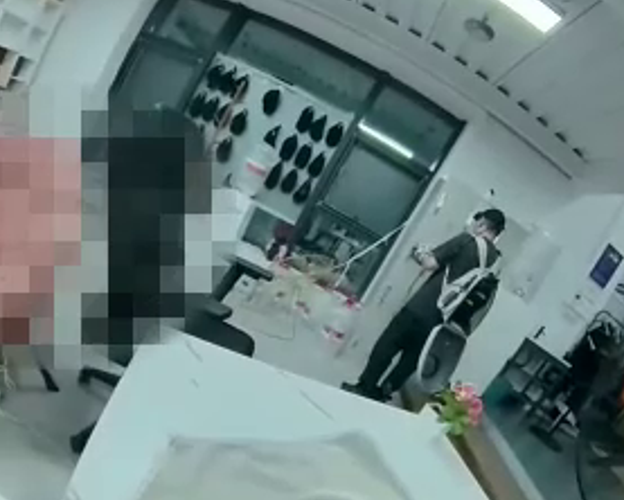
(1) Which is farther away in this picture, the towel at [235, 485] or the spot at [354, 462]?
Solution: the spot at [354, 462]
(2) Which is farther away in this picture, the spot at [406, 111] or the spot at [188, 354]?
Solution: the spot at [406, 111]
(3) Which is farther away in this picture, the spot at [298, 323] or the spot at [237, 136]?
Solution: the spot at [237, 136]
(4) Which is farther away in this picture, the spot at [568, 478] or the spot at [197, 82]?
Solution: the spot at [197, 82]
(5) Estimate the real-world distance between the spot at [237, 136] and the towel at [235, 485]. (in feet)
Solution: 11.9 ft
